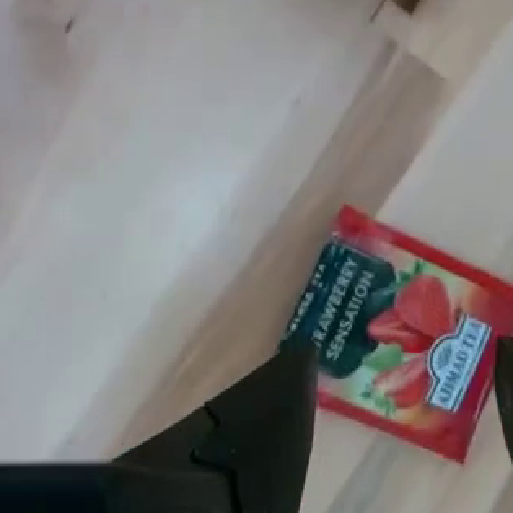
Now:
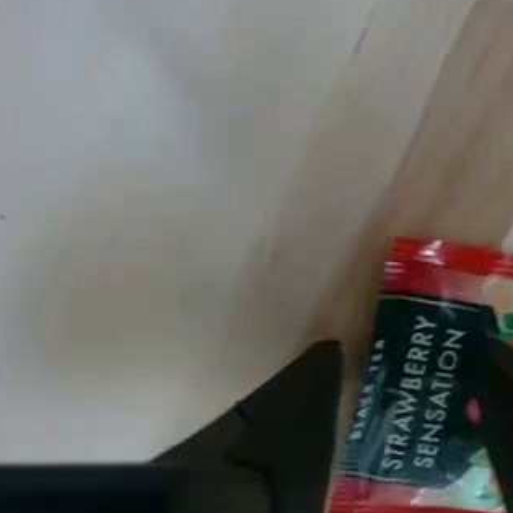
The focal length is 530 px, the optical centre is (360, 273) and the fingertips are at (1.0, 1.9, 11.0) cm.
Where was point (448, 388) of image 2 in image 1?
[357, 309]
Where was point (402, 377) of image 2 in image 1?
[330, 293]
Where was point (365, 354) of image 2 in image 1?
[312, 271]
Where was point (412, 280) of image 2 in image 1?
[347, 237]
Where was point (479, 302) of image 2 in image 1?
[385, 259]
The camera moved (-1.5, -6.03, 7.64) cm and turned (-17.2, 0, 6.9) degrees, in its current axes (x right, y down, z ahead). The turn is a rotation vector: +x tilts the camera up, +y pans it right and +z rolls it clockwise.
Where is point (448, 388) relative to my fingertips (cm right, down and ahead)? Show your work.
Same point in image 1: (357, 309)
Lens distortion: small
With the camera's turn undone = (357, 309) rotated by (17.2, 0, -6.9) degrees = (352, 148)
Disparity in y = 148 − 388 = -240 px
Pixels from centre = 148 − 273 = -125 px
Depth = (focal length × move down − pixels from centre × move ahead) ÷ disparity = (530 × (-6.03) − (-125) × 7.64) ÷ (-240) = (-3195.9 − (-955)) ÷ (-240) = -2240.9 ÷ (-240) = 9.3 cm
Right of the camera = (x − centre x) × depth ÷ focal length = (448 − 360) × 9.3 ÷ 530 = 1.5 cm
Down from the camera = (y − centre y) × depth ÷ focal length = (388 − 273) × 9.3 ÷ 530 = 2.0 cm
Offset = (right, down, depth) − fingertips = (1.5, 2.0, 9.3) − (1.0, 1.9, 11.0) = (0.5, 0.1, -1.7) cm
Between the fingers? yes
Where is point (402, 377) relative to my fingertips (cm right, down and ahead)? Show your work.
Same point in image 1: (330, 293)
Lens distortion: small
With the camera's turn undone = (330, 293) rotated by (17.2, 0, -6.9) degrees = (322, 135)
Disparity in y = 135 − 377 = -242 px
Pixels from centre = 135 − 273 = -138 px
Depth = (focal length × move down − pixels from centre × move ahead) ÷ disparity = (530 × (-6.03) − (-138) × 7.64) ÷ (-242) = (-3195.9 − (-1054.32)) ÷ (-242) = -2141.58 ÷ (-242) = 8.8 cm
Right of the camera = (x − centre x) × depth ÷ focal length = (402 − 360) × 8.8 ÷ 530 = 0.7 cm
Down from the camera = (y − centre y) × depth ÷ focal length = (377 − 273) × 8.8 ÷ 530 = 1.7 cm
Offset = (right, down, depth) − fingertips = (0.7, 1.7, 8.8) − (1.0, 1.9, 11.0) = (-0.3, -0.2, -2.2) cm
Between the fingers? yes
